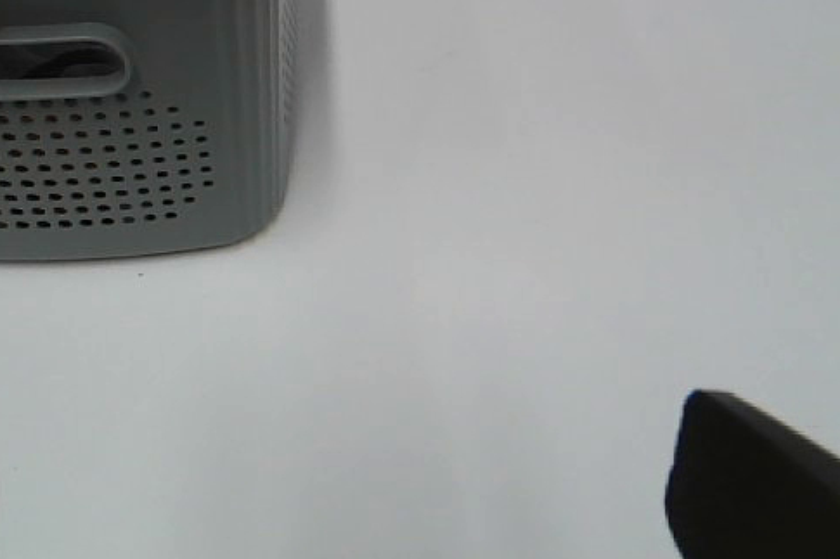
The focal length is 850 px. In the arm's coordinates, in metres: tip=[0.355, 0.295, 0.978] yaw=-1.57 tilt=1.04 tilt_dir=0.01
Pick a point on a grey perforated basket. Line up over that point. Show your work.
Grey perforated basket: pixel (66, 139)
Going straight down, the gripper lands: below the picture
Error right in the picture ≈ -0.119 m
Error up in the picture ≈ 0.216 m
Picture right, in the arm's axes = (cos(yaw), sin(yaw)) = (cos(-1.57), sin(-1.57)) = (0.001, -1.000)
Picture up, in the arm's axes = (-sin(yaw), cos(yaw)) = (1.000, 0.001)
Move = error right · picture right + error up · picture up = -0.119 · (0.001, -1.000) + 0.216 · (1.000, 0.001) = (0.216, 0.119) m
New position = tip + move = (0.355, 0.295) + (0.216, 0.119) = (0.571, 0.414) m
Length of the move = √(0.216² + 0.119²) = 0.247 m
Lined up to begin with (within 0.02 m)? 0.247 ≥ 0.02, so no
